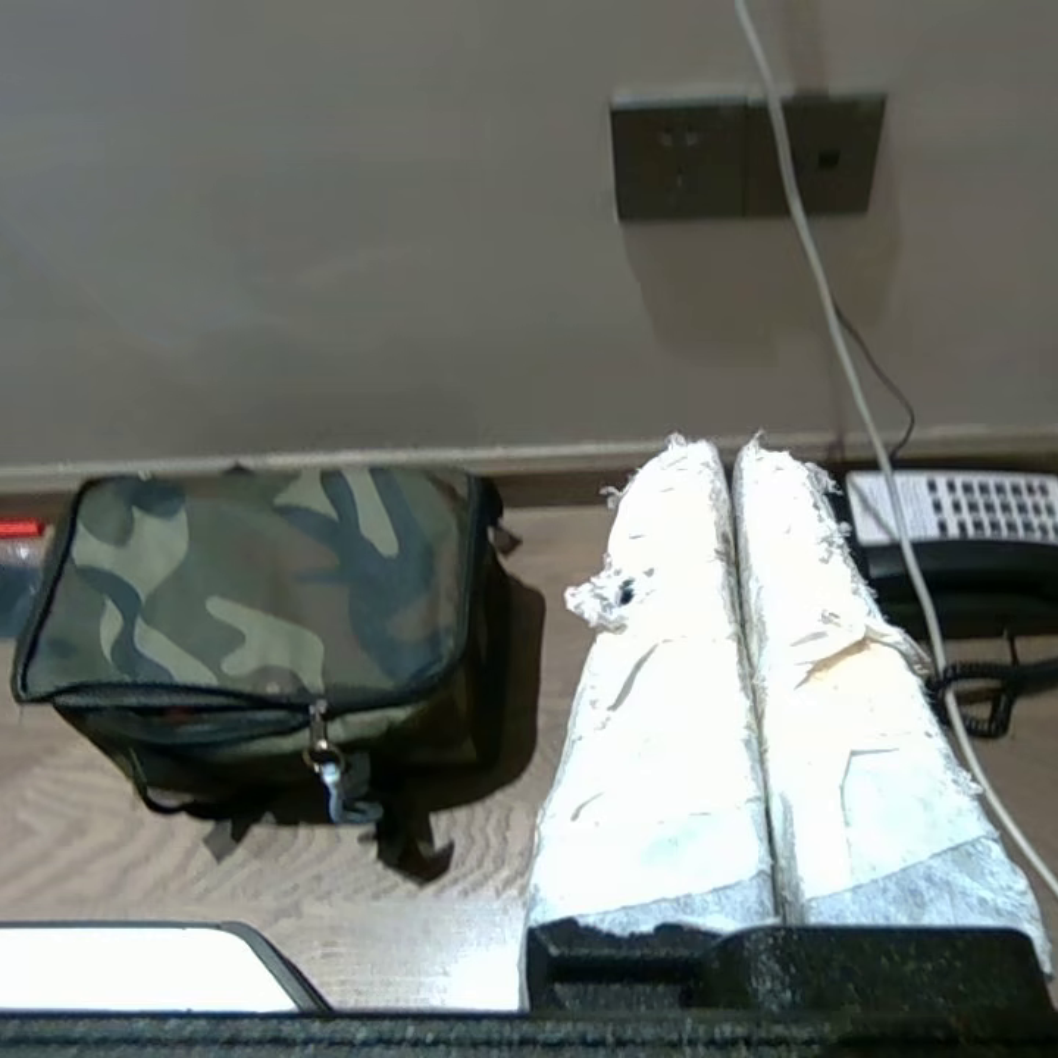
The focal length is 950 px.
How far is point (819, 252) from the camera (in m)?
0.696
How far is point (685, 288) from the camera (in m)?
0.723
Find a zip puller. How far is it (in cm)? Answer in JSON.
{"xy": [343, 773], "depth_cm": 65.3}
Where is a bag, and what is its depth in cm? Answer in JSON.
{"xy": [265, 634], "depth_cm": 65.8}
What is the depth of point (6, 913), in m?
0.717
